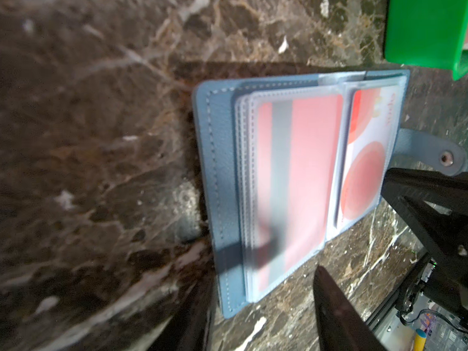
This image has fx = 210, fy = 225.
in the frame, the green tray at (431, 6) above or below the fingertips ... above
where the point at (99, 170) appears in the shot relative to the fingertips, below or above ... above
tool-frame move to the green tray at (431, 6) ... right 0.082 metres; up 0.105 metres; forward 0.059 metres
